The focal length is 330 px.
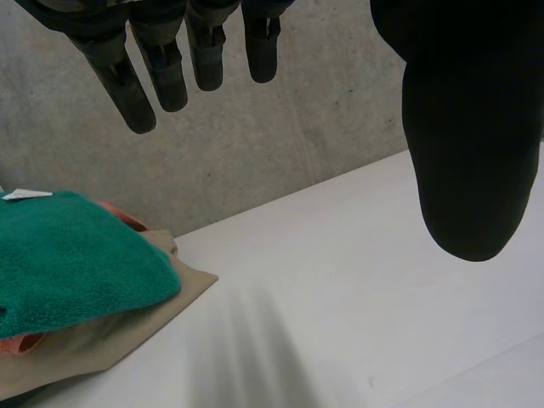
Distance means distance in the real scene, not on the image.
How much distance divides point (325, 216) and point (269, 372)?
0.31 meters

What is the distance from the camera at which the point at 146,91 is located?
2.052 ft

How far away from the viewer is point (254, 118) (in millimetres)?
685

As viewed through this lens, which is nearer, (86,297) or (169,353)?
(86,297)

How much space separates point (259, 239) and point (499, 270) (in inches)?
13.15

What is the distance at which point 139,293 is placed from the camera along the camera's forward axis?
34.6 cm

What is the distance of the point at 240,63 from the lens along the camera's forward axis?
2.140 feet

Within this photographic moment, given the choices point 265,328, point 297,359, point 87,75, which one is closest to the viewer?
point 297,359

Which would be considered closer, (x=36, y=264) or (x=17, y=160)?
(x=36, y=264)

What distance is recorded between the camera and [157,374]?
1.005ft

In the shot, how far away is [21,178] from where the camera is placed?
614 mm

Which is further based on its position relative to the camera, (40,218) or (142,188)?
(142,188)

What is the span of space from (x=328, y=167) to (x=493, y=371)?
56.9cm

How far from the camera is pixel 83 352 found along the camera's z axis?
1.037 feet

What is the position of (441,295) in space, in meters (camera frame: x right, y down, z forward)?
(0.148, 0.078, 0.291)

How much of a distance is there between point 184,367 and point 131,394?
49mm

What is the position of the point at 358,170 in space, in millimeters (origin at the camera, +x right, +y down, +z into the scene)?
(191, -81, 745)

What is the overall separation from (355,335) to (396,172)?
16.94 inches

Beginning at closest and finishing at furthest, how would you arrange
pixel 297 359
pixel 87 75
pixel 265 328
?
pixel 297 359
pixel 265 328
pixel 87 75

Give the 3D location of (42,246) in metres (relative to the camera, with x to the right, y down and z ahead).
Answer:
(-0.211, 0.036, 0.303)

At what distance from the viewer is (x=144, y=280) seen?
0.36 meters

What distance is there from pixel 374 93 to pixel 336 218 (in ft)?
1.19

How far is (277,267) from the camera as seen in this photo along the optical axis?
0.43 metres
